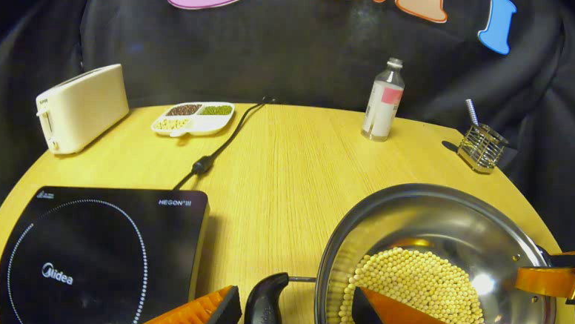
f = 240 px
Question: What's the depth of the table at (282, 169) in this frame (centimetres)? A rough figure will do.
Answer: 34cm

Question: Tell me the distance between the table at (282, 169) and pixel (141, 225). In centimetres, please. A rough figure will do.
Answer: 21cm

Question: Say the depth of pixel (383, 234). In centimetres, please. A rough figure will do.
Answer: 20cm

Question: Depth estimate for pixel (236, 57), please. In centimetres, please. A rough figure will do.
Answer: 51cm

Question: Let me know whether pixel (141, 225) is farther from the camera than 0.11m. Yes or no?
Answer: yes

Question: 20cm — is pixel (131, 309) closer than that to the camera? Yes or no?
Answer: yes

